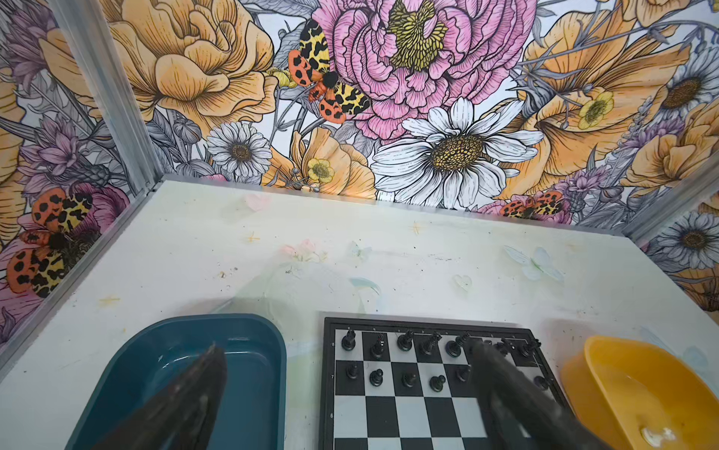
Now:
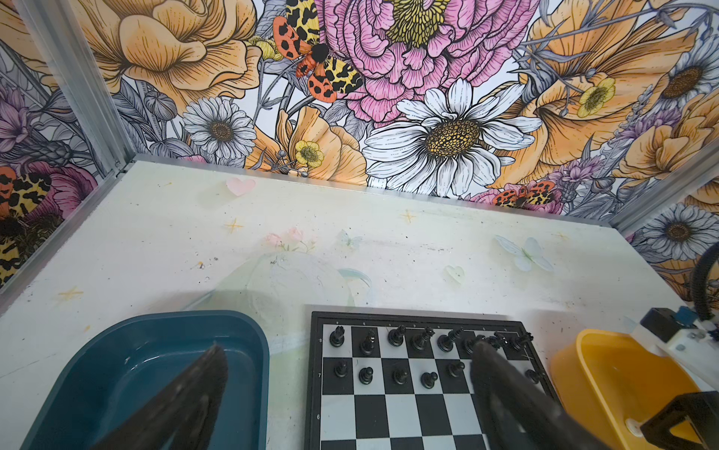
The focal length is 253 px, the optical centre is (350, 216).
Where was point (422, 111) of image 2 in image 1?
[427, 128]
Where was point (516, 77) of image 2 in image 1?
[514, 94]
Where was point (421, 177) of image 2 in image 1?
[428, 190]
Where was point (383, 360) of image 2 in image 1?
[393, 364]
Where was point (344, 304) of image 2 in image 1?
[355, 311]
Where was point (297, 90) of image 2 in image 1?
[309, 113]
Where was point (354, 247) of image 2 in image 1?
[364, 258]
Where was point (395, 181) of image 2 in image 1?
[402, 194]
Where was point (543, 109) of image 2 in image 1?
[544, 123]
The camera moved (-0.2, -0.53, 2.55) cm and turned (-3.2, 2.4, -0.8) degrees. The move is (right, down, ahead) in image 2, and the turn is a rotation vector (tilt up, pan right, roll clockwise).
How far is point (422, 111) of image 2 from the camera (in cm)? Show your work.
In image 1: (427, 128)
Lens distortion: small, but non-square pixels can throw off triangulation
Depth by eye ~ 46.9 cm
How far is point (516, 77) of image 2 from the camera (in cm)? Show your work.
In image 1: (514, 94)
Lens distortion: small, but non-square pixels can throw off triangulation
Depth by eye ~ 43.2 cm
